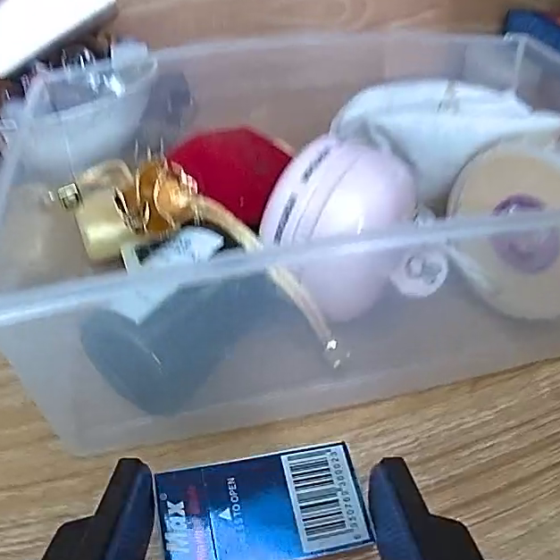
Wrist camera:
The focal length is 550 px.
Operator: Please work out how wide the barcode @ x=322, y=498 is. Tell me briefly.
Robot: roughly 1.5 cm
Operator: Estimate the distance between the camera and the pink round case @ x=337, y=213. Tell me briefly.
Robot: Roughly 16.5 cm from the viewpoint.
